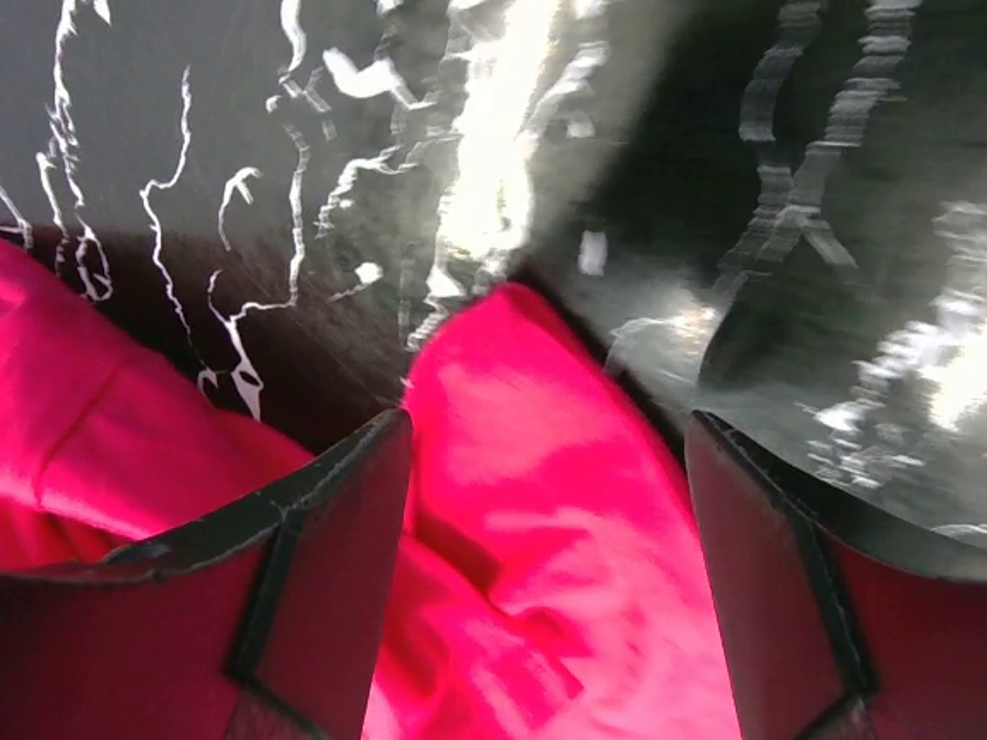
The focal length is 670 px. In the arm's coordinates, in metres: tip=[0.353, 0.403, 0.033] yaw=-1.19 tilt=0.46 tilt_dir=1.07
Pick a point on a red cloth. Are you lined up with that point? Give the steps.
Red cloth: pixel (553, 616)
Spot straight below the gripper: (564, 389)
Gap right in the picture ≈ -0.003 m
Gap up in the picture ≈ -0.086 m
Picture right, in the arm's axes = (cos(yaw), sin(yaw)) = (cos(-1.19), sin(-1.19)) = (0.372, -0.928)
Picture up, in the arm's axes = (-sin(yaw), cos(yaw)) = (0.928, 0.372)
Move = gap right * picture right + gap up * picture up = -0.003 * (0.372, -0.928) + (-0.086) * (0.928, 0.372) = (-0.081, -0.029) m
Goal = tip + move = (0.353, 0.403) + (-0.081, -0.029) = (0.272, 0.374) m
Length of the move = sqrt((-0.081)^2 + (-0.029)^2) = 0.086 m
Lined up (within 0.02 m)? 0.086 >= 0.02, so no
